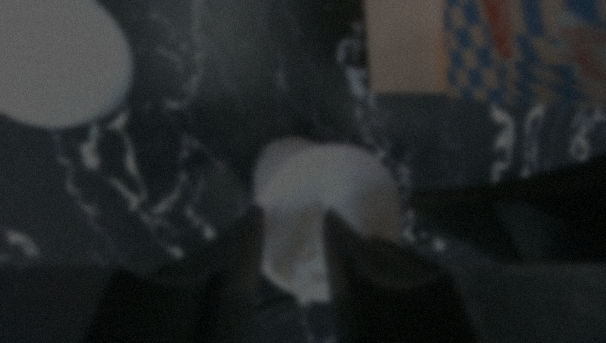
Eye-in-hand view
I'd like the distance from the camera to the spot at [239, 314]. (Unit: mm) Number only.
88
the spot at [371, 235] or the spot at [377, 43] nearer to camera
spot at [371, 235]
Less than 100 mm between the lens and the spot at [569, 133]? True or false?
false
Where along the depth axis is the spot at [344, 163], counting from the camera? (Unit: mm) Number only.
152
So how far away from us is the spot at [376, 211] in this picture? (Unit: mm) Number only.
163
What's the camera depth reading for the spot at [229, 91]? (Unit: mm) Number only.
242
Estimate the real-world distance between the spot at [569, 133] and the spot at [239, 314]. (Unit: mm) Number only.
419
